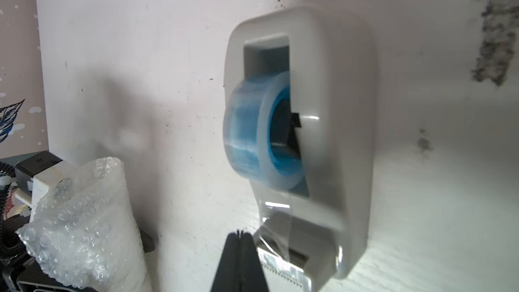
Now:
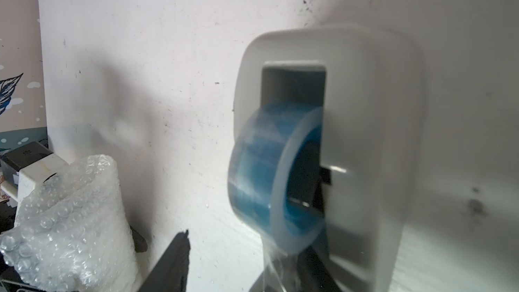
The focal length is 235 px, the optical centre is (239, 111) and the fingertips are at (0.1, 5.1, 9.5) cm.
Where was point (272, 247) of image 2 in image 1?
[266, 187]
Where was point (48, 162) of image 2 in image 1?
[60, 168]
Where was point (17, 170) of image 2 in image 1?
[31, 176]
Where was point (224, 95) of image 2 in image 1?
[217, 89]
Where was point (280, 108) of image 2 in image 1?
[259, 77]
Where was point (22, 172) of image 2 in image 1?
[36, 177]
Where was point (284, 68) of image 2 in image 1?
[259, 45]
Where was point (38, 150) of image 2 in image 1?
[49, 158]
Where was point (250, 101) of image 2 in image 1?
[236, 75]
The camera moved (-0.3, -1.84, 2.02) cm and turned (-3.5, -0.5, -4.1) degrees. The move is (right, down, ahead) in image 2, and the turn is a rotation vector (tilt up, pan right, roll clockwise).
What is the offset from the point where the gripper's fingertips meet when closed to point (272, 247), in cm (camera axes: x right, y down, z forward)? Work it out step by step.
Same point in image 1: (266, 187)
Lens distortion: small
Without the rotation = (266, 187) rotated by (3.5, 0.5, 4.1) degrees = (263, 173)
Disparity in y = 173 - 247 = -74 px
Pixels from centre = 173 - 111 = 62 px
Depth = (focal length · move down - pixels from centre · move ahead) / disparity = (235 · (-1.84) - 62 · 2.02) / (-74) = (-432.4 - 125.24) / (-74) = -557.64 / (-74) = 7.5 cm
Right of the camera ≈ 1.1 cm
Down from the camera ≈ 4.1 cm
From the fingertips = (right, down, depth) - fingertips = (1.1, 4.1, 7.5) - (0.1, 5.1, 9.5) = (1.0, -1.0, -2.0) cm
Between the fingers? maybe
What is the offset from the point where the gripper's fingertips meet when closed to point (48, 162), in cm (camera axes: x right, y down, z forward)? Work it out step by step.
Same point in image 1: (60, 168)
Lens distortion: small
Without the rotation = (60, 168) rotated by (3.5, 0.5, 4.1) degrees = (62, 140)
Disparity in y = 140 - 162 = -22 px
Pixels from centre = 140 - 111 = 29 px
Depth = (focal length · move down - pixels from centre · move ahead) / disparity = (235 · (-1.84) - 29 · 2.02) / (-22) = (-432.4 - 58.58) / (-22) = -490.98 / (-22) = 22.3 cm
Right of the camera ≈ -18.2 cm
Down from the camera ≈ 4.5 cm
From the fingertips = (right, down, depth) - fingertips = (-18.2, 4.5, 22.3) - (0.1, 5.1, 9.5) = (-18.3, -0.6, 12.8) cm
Between the fingers? no
